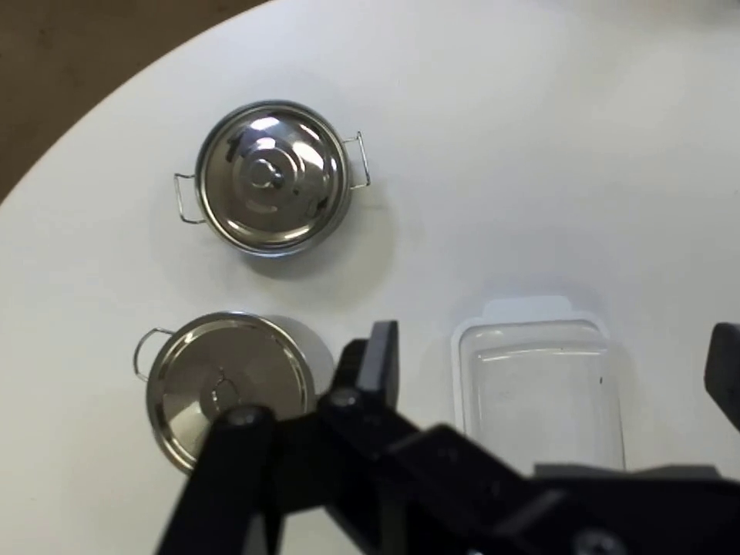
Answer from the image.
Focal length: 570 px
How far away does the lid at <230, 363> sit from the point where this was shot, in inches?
Looks like 12.9 inches.
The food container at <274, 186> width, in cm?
It measures about 10.5 centimeters.
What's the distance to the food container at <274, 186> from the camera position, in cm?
Somewhere near 37.1 centimeters.
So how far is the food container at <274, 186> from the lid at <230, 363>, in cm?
~11.9 centimeters
